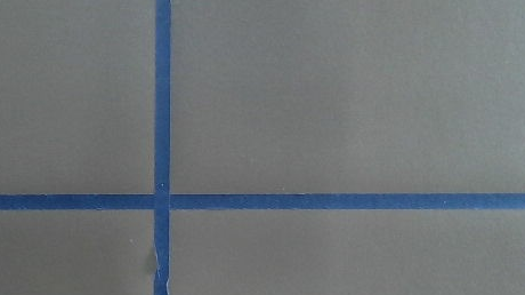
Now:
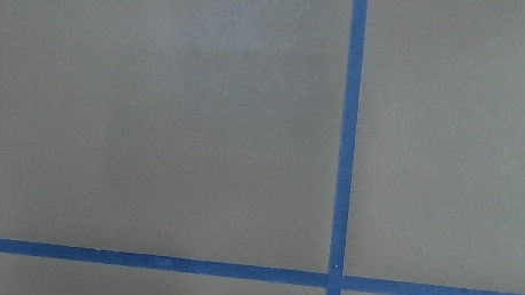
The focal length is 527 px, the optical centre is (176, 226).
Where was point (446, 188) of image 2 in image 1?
[270, 89]
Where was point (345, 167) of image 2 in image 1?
[162, 78]
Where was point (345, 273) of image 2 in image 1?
[172, 192]
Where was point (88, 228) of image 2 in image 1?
out of view
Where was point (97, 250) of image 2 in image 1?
out of view
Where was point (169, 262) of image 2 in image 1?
out of view
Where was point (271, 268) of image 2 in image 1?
[94, 195]
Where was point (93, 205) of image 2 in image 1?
out of view
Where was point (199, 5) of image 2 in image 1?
out of view
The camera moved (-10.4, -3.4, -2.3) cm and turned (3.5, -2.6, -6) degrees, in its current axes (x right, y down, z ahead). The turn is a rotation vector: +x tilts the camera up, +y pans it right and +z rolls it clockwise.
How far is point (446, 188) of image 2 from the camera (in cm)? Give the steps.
In image 1: (270, 89)
Lens distortion: small
With the camera's turn undone = (270, 89) rotated by (-3.5, 2.6, 6) degrees = (306, 133)
Shift in x = 306 - 446 = -140 px
Pixels from centre = 306 - 176 = 130 px
Depth = (focal length * move right - pixels from centre * move ahead) / shift = (527 * (-10.4) - 130 * (-2.3)) / (-140) = (-5480.8 - (-299)) / (-140) = -5181.8 / (-140) = 37.0 cm
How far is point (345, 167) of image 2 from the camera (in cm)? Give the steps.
In image 1: (162, 78)
Lens distortion: small
With the camera's turn undone = (162, 78) rotated by (-3.5, 2.6, 6) degrees = (200, 113)
Shift in x = 200 - 345 = -145 px
Pixels from centre = 200 - 176 = 24 px
Depth = (focal length * move right - pixels from centre * move ahead) / shift = (527 * (-10.4) - 24 * (-2.3)) / (-145) = (-5480.8 - (-55.2)) / (-145) = -5425.6 / (-145) = 37.4 cm
